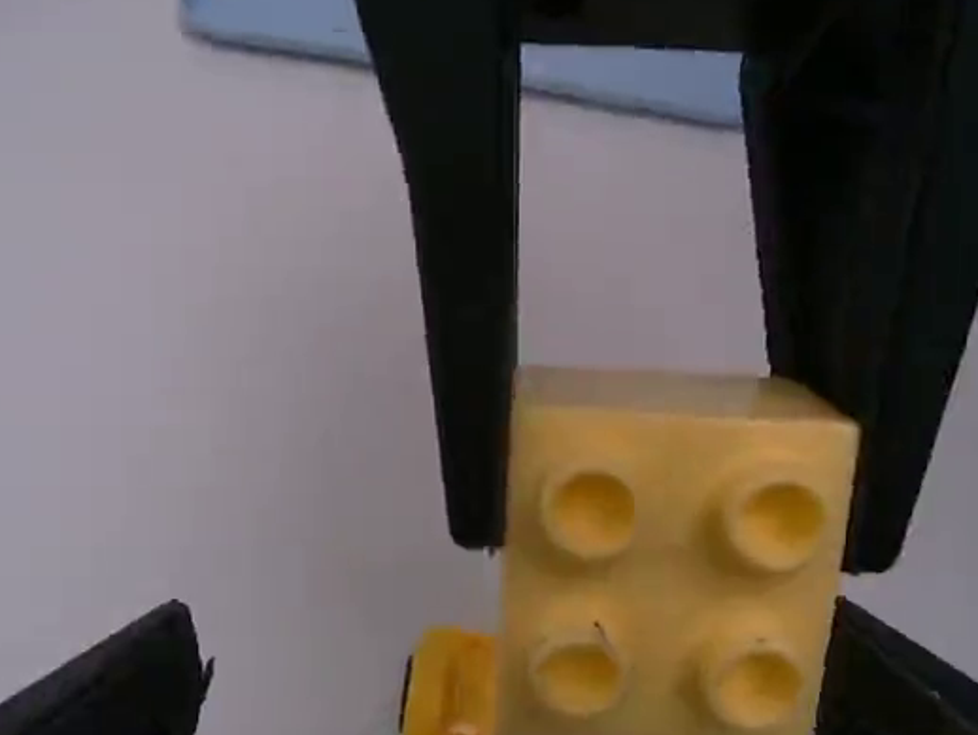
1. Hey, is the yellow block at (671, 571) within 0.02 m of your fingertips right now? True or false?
false
